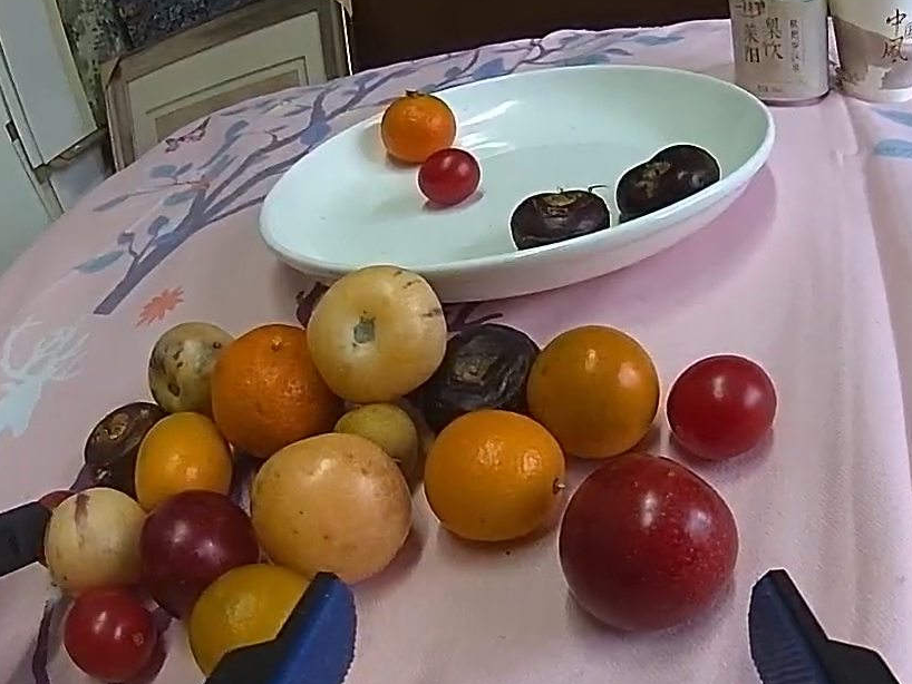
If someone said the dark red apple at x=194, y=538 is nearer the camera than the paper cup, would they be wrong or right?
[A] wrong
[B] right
B
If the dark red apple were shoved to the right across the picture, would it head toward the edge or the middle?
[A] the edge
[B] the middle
B
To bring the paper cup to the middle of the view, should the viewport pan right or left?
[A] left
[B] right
B
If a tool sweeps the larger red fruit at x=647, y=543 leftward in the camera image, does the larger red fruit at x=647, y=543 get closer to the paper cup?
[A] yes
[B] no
B
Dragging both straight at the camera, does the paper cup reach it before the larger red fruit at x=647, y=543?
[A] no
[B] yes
A
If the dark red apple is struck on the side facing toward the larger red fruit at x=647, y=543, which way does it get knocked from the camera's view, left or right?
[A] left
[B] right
A
